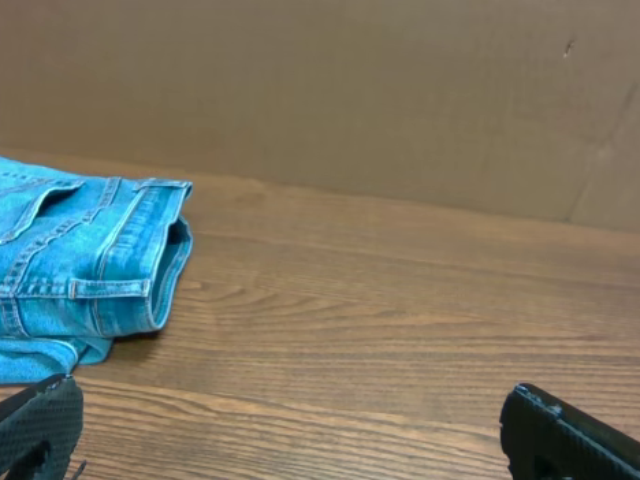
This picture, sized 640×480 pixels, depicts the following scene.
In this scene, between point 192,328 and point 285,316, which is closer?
point 192,328

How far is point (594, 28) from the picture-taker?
51.9 centimetres

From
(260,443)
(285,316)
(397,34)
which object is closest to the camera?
(260,443)

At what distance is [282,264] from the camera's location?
44.4 cm

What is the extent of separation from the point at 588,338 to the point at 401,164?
302 mm

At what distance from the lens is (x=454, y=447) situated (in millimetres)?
289

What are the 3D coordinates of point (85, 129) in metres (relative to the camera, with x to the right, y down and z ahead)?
(-0.320, -0.151, 0.587)

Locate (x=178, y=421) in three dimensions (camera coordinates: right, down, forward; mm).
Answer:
(-89, 114, 271)

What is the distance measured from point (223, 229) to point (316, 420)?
0.850 feet

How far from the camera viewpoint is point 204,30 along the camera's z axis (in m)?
0.521

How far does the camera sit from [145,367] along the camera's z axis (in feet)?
0.998

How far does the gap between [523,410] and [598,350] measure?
1.238ft

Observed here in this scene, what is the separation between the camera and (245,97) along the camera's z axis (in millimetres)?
562

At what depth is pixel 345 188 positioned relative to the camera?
625 mm

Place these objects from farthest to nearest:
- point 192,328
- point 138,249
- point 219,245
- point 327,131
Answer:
point 327,131
point 219,245
point 192,328
point 138,249

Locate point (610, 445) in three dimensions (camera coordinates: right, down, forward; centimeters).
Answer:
(4.4, 3.1, 6.9)

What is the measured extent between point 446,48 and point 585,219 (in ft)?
1.054

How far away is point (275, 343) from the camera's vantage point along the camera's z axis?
0.345m

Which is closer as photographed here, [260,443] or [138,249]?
[260,443]

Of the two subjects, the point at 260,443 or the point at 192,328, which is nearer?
the point at 260,443

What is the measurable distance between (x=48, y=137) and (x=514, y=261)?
0.628 meters

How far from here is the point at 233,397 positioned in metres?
0.295

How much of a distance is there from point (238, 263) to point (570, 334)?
0.317m
